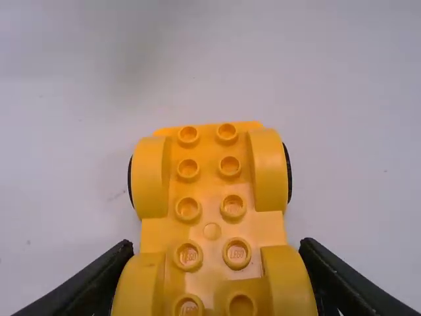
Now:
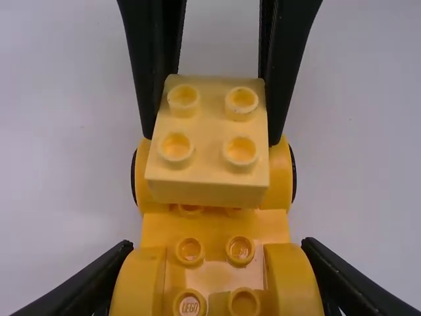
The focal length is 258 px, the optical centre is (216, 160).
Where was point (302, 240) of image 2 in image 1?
on the gripper
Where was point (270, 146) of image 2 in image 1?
moved
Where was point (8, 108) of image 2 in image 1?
out of view
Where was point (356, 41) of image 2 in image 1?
[315, 25]
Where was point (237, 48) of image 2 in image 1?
[198, 30]
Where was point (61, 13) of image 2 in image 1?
out of view
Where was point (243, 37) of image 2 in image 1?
[206, 19]
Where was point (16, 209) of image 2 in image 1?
out of view
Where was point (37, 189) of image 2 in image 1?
out of view
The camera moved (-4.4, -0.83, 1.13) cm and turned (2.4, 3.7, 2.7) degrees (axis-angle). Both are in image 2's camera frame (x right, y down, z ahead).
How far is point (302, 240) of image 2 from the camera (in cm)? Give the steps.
In image 1: it moves with the camera, so can't triangulate
Depth by eye: about 9.2 cm
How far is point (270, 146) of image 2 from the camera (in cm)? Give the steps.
In image 1: it moved, so can't triangulate
Depth by eye: about 8.6 cm
